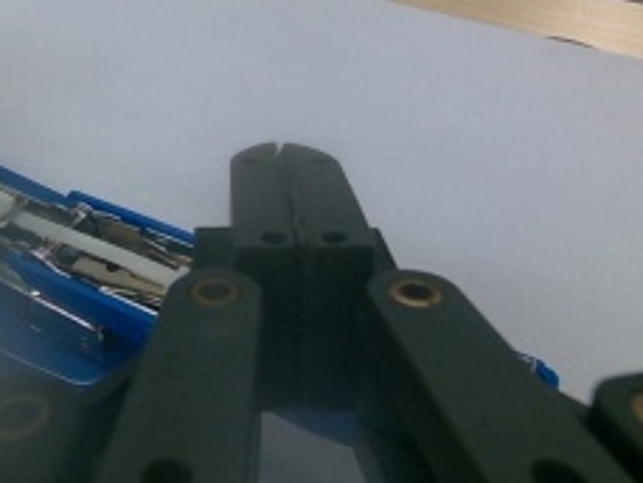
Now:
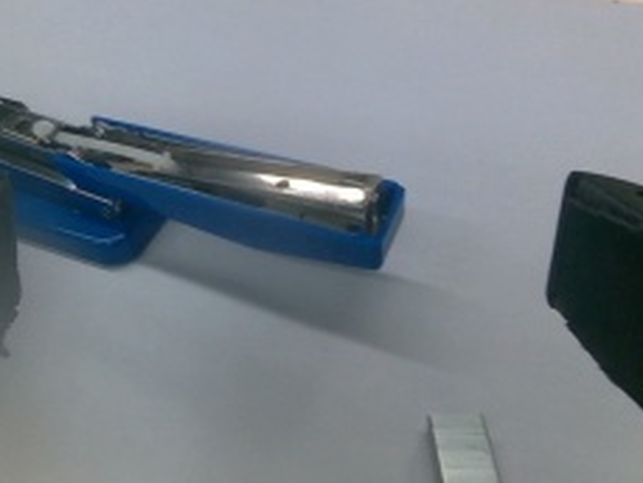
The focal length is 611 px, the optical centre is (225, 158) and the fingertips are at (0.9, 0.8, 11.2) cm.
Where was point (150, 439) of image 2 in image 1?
out of view
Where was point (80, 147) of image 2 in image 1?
[49, 239]
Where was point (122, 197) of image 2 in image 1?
[106, 322]
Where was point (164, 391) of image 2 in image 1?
out of view
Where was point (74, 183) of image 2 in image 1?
[36, 291]
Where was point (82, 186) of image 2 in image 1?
[49, 296]
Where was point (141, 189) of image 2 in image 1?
[141, 321]
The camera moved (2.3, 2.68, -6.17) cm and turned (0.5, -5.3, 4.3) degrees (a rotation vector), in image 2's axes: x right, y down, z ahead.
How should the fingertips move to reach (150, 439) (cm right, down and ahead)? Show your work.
In image 1: out of view, so can't triangulate
Estimated depth ≈ 15.9 cm
Right of the camera = (x - centre x) * depth / focal length = (150 - 225) * 15.9 / 611 = -2.0 cm
Down from the camera = (y - centre y) * depth / focal length = (439 - 158) * 15.9 / 611 = 7.3 cm
Offset = (right, down, depth) - fingertips = (-2.0, 7.3, 15.9) - (0.9, 0.8, 11.2) = (-2.9, 6.5, 4.7) cm
Would closing now pinch that exact spot? no
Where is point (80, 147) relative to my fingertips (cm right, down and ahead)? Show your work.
In image 1: (49, 239)
Lens distortion: small
With the camera's turn undone = (49, 239) rotated by (-0.5, 5.3, -4.3) degrees = (115, 253)
Disparity in y = 253 - 147 = 106 px
Pixels from centre = 253 - 158 = 95 px
Depth = (focal length * move down - pixels from centre * move ahead) / disparity = (611 * 2.68 - 95 * (-6.17)) / 106 = (1637.48 - (-586.15)) / 106 = 2223.63 / 106 = 21.0 cm
Right of the camera = (x - centre x) * depth / focal length = (80 - 225) * 21.0 / 611 = -5.0 cm
Down from the camera = (y - centre y) * depth / focal length = (147 - 158) * 21.0 / 611 = -0.4 cm
Offset = (right, down, depth) - fingertips = (-5.0, -0.4, 21.0) - (0.9, 0.8, 11.2) = (-5.9, -1.2, 9.8) cm
Would closing now pinch that exact spot? no
